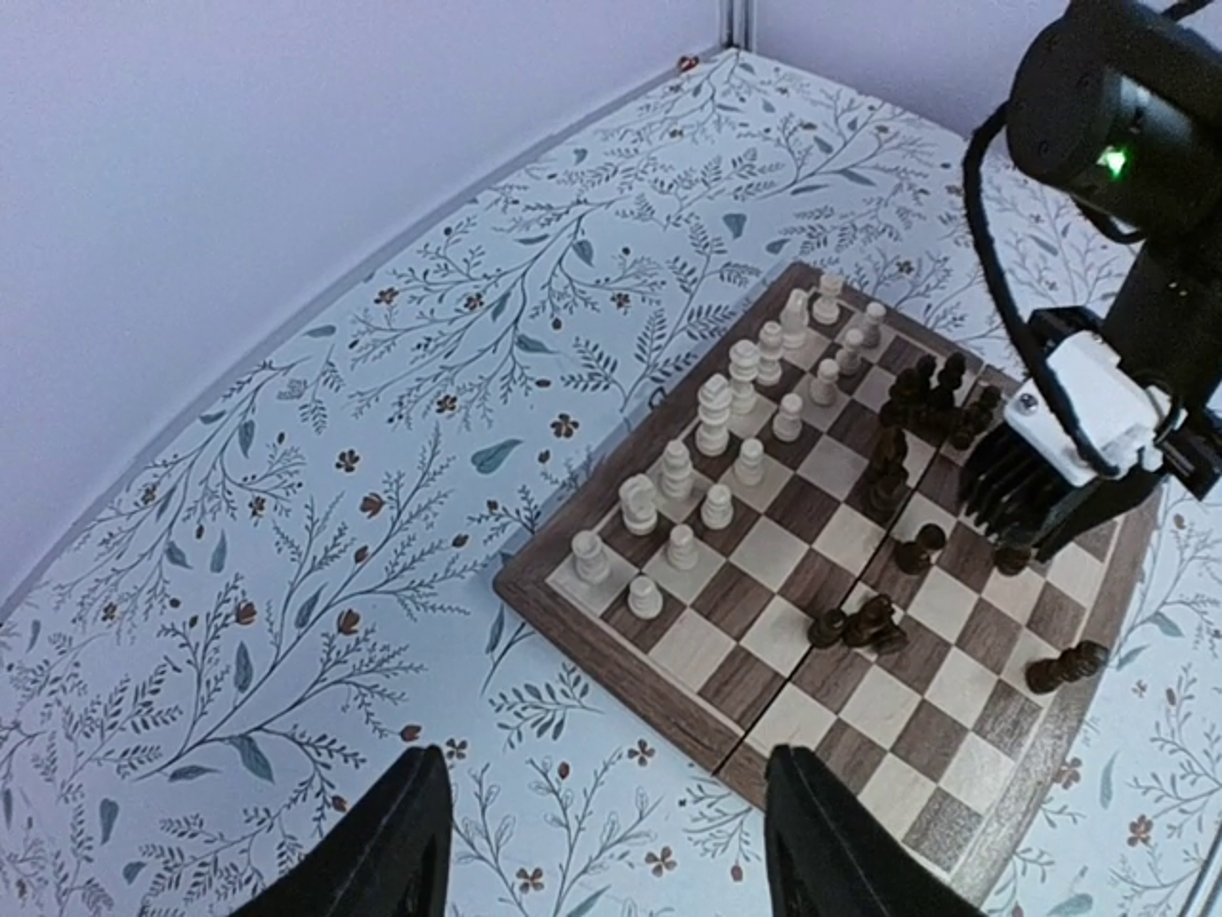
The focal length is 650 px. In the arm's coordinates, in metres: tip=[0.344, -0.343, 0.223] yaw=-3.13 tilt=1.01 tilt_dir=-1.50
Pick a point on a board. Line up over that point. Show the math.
Board: at (936, 730)
Where the gripper would land: (650, 803)
Offset right in the picture: about 0.133 m
Offset up in the picture: about 0.020 m
Picture right, in the arm's axes = (cos(yaw), sin(yaw)) = (cos(-3.13), sin(-3.13)) = (-1.000, -0.012)
Picture up, in the arm's axes = (-sin(yaw), cos(yaw)) = (0.012, -1.000)
Move = offset right * picture right + offset up * picture up = 0.133 * (-1.000, -0.012) + 0.020 * (0.012, -1.000) = (-0.133, -0.022) m
New position = tip + move = (0.344, -0.343) + (-0.133, -0.022) = (0.211, -0.365) m
Length of the move = sqrt((-0.133)^2 + (-0.022)^2) = 0.135 m
Already lined up (within 0.02 m)? 0.135 >= 0.02, so no
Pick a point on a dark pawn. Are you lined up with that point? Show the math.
Dark pawn: at (1083, 660)
Where the gripper would land: (650, 803)
Offset right in the picture: about 0.190 m
Offset up in the picture: about 0.034 m
Picture right, in the arm's axes = (cos(yaw), sin(yaw)) = (cos(-3.13), sin(-3.13)) = (-1.000, -0.012)
Picture up, in the arm's axes = (-sin(yaw), cos(yaw)) = (0.012, -1.000)
Move = offset right * picture right + offset up * picture up = 0.190 * (-1.000, -0.012) + 0.034 * (0.012, -1.000) = (-0.190, -0.036) m
New position = tip + move = (0.344, -0.343) + (-0.190, -0.036) = (0.154, -0.379) m
Length of the move = sqrt((-0.190)^2 + (-0.036)^2) = 0.193 m
Lined up (within 0.02 m)? 0.193 >= 0.02, so no
